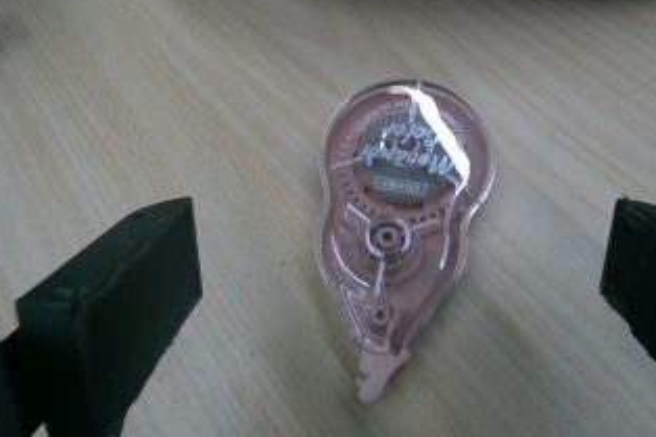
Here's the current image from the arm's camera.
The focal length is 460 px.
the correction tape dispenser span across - 4.1 centimetres
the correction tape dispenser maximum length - 8.4 centimetres
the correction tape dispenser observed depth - 13.4 centimetres
